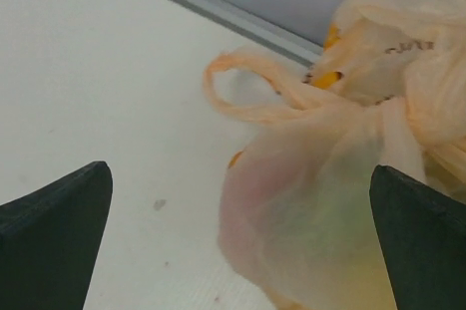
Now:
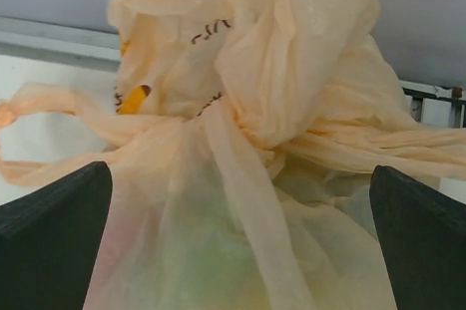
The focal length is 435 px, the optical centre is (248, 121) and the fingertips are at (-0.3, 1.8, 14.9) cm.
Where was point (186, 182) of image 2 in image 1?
[348, 150]
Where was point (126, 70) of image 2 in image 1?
[325, 58]
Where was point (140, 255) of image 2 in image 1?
[298, 189]
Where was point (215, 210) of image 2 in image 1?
[368, 174]
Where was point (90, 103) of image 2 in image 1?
[288, 74]
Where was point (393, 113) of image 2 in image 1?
out of view
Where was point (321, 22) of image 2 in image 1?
out of view
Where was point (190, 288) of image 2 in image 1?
[334, 225]
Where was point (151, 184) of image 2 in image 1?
[320, 143]
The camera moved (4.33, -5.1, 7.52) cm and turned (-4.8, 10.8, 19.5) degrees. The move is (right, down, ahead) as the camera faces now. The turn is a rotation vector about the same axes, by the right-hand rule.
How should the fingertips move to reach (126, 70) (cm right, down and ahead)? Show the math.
In image 1: (325, 58)
Lens distortion: small
With the camera's turn undone = (325, 58) rotated by (4.8, -10.8, -19.5) degrees = (213, 13)
Disparity in x = 213 - 126 = 87 px
Pixels from centre = 213 - 248 = -35 px
Depth = (focal length * move right - pixels from centre * move ahead) / disparity = (435 * 4.33 - (-35) * 7.52) / 87 = (1883.55 - (-263.2)) / 87 = 2146.75 / 87 = 24.7 cm
Right of the camera = (x - centre x) * depth / focal length = (126 - 248) * 24.7 / 435 = -6.9 cm
Down from the camera = (y - centre y) * depth / focal length = (70 - 121) * 24.7 / 435 = -2.9 cm
Offset = (right, down, depth) - fingertips = (-6.9, -2.9, 24.7) - (-0.3, 1.8, 14.9) = (-6.6, -4.7, 9.8) cm
Would the fingertips close on that exact spot? no
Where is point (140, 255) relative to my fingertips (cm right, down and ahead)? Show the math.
In image 1: (298, 189)
Lens distortion: small
With the camera's turn undone = (298, 189) rotated by (4.8, -10.8, -19.5) degrees = (231, 146)
Disparity in y = 146 - 255 = -109 px
Pixels from centre = 146 - 121 = 25 px
Depth = (focal length * move down - pixels from centre * move ahead) / disparity = (435 * (-5.1) - 25 * 7.52) / (-109) = (-2218.5 - 188) / (-109) = -2406.5 / (-109) = 22.1 cm
Right of the camera = (x - centre x) * depth / focal length = (140 - 248) * 22.1 / 435 = -5.5 cm
Down from the camera = (y - centre y) * depth / focal length = (255 - 121) * 22.1 / 435 = 6.8 cm
Offset = (right, down, depth) - fingertips = (-5.5, 6.8, 22.1) - (-0.3, 1.8, 14.9) = (-5.2, 5.0, 7.2) cm
Would the fingertips close on that exact spot? no
